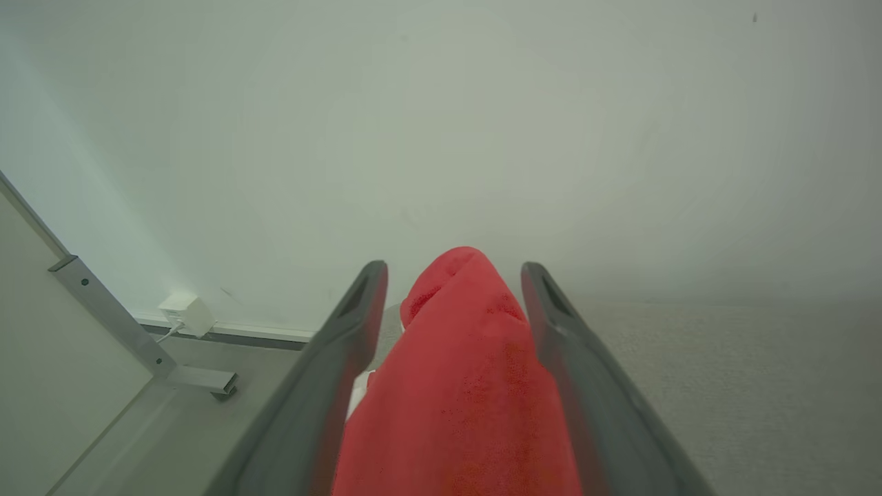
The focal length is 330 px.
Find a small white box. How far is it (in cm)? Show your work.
Position in the image: (185, 311)
Opposite edges: (172, 294), (204, 334)
Span in the image = √((204 - 172)² + (334 - 294)²) = 51 px
Actual span ≈ 11.6 cm
Depth = focal length × actual span / span in the image = 330 × 11.6 / 51 = 75.1 cm
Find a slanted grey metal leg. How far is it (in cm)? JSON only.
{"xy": [74, 276], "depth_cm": 54.9}
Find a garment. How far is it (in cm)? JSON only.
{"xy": [455, 431], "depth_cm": 12.8}
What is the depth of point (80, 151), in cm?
57.2
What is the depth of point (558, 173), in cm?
42.6
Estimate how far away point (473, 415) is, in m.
0.131
